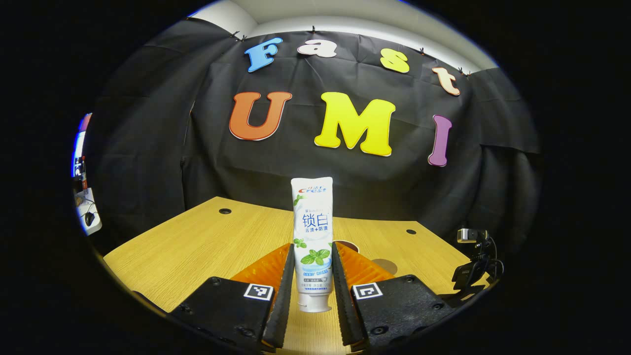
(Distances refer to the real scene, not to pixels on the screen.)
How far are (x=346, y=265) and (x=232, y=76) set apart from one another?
979mm

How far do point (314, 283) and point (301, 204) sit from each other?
0.075 metres

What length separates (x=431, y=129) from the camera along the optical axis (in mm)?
574

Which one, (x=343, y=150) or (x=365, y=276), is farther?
(x=343, y=150)

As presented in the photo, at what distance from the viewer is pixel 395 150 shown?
629 millimetres

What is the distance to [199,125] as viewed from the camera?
0.622 metres

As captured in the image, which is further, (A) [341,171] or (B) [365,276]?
(A) [341,171]

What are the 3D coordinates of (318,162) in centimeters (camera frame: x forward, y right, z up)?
(70.2, 1.8, 9.2)

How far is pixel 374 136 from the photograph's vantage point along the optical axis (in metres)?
0.640

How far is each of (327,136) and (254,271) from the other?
65.6 centimetres

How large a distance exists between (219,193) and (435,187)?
113.3 centimetres

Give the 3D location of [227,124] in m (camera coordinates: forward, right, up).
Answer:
(0.648, -0.425, 0.319)

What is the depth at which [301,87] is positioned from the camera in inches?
24.78

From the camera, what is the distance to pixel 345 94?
0.615 meters

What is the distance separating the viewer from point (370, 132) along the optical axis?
0.639 m

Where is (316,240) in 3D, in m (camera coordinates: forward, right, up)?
(0.115, 0.002, -0.053)

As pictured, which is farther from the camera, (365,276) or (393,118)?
(393,118)

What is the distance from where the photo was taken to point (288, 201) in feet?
2.443

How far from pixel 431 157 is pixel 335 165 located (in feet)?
1.570

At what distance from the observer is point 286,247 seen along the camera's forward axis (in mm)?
123

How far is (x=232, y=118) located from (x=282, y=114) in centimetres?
25.9
